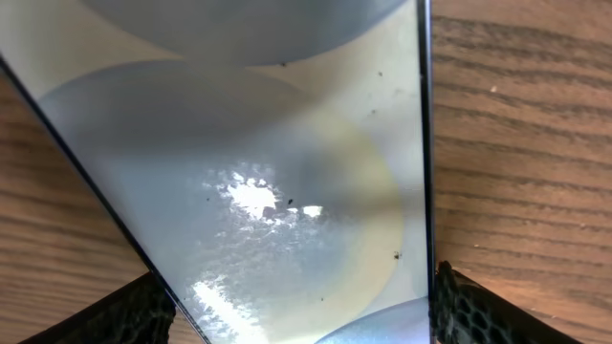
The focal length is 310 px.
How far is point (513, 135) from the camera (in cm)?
7.8
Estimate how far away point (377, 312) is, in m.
0.101
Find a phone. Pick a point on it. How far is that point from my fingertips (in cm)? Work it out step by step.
Where the fingertips would meet: at (303, 282), depth ≈ 9.5 cm
Phone: at (232, 110), depth ≈ 6.8 cm
Ahead = object depth − fingertip depth = 6.8 − 9.5 = -2.7 cm
Right of the fingertips ≈ -1.5 cm
Down from the fingertips ≈ -4.7 cm
Total distance = √(ahead² + right² + down²) = √((-2.7)² + (-1.5)² + (-4.7)²) = 5.6 cm
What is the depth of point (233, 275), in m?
0.091
